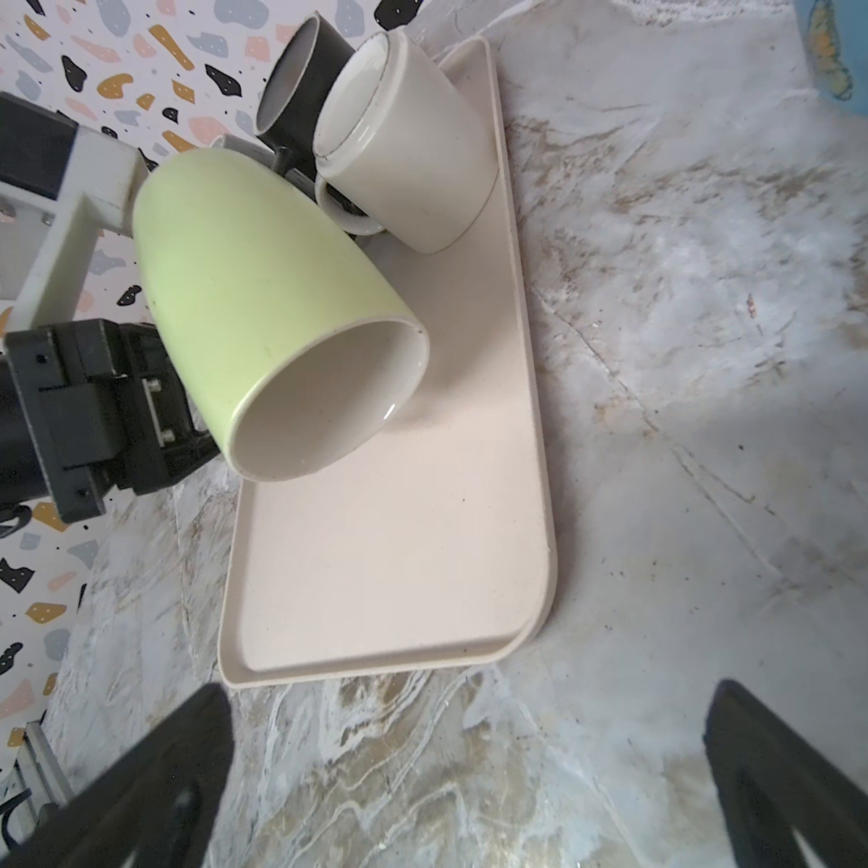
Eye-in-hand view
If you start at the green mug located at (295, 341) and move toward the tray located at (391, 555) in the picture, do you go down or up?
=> down
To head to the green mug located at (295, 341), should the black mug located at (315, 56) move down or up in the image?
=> down
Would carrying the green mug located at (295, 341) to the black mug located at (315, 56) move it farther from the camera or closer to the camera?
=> farther
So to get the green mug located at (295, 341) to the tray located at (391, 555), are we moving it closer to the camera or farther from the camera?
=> farther
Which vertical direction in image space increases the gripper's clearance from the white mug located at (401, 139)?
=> down
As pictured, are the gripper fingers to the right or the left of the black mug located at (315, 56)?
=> right
